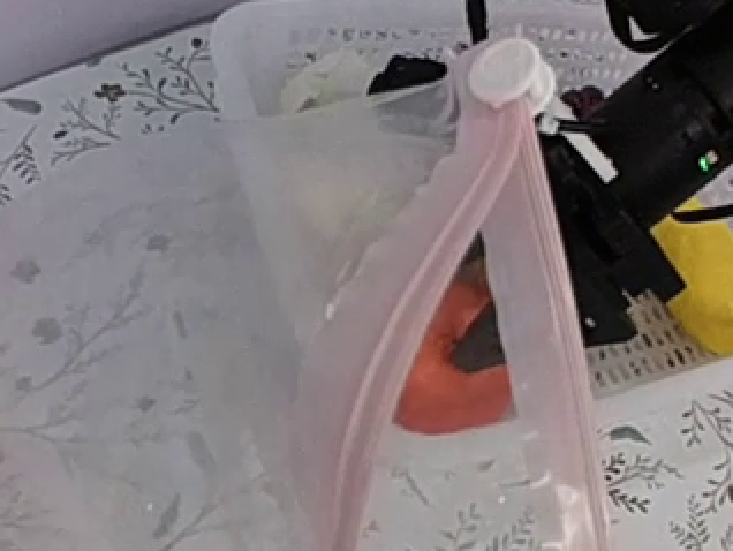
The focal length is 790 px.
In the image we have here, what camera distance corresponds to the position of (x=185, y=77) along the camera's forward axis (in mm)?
503

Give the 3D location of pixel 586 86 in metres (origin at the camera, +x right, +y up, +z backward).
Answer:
(0.144, 0.123, -0.491)

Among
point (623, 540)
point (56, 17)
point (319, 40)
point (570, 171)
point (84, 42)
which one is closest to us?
point (570, 171)

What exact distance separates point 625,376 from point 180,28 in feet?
1.283

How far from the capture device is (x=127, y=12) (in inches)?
20.03

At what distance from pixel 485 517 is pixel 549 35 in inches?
11.86

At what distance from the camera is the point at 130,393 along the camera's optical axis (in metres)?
0.363

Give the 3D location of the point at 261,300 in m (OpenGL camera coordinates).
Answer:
(-0.053, -0.013, -0.397)

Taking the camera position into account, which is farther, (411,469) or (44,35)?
(44,35)

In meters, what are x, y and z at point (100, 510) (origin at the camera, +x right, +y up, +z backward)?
(-0.119, -0.105, -0.328)

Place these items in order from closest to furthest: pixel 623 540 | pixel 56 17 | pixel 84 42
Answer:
pixel 623 540, pixel 56 17, pixel 84 42

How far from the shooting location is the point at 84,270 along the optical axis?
0.395 metres

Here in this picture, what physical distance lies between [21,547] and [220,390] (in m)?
0.120

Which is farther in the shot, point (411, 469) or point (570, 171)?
point (411, 469)

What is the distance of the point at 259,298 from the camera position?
39.8 cm

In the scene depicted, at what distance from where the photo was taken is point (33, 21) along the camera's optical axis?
0.456 metres

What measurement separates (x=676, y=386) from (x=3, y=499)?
340 millimetres

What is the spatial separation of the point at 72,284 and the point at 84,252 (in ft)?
0.069

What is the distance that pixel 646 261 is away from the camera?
0.298 meters

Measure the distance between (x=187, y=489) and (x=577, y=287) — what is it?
0.193m

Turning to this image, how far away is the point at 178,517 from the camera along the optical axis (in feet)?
1.100

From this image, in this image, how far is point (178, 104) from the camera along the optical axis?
48.6cm

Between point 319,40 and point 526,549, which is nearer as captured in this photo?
point 526,549
